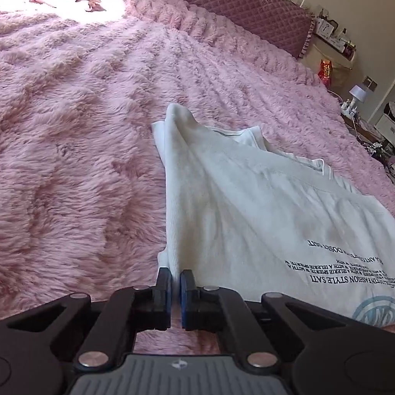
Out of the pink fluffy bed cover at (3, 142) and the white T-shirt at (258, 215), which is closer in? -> The pink fluffy bed cover.
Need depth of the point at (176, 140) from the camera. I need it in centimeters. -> ~29.3 centimeters.
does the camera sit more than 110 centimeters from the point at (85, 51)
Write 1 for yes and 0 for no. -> 0
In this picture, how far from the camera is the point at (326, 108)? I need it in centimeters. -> ~124.7 centimeters.
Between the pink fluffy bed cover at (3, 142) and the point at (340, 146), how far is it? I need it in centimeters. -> ~86.5 centimeters.
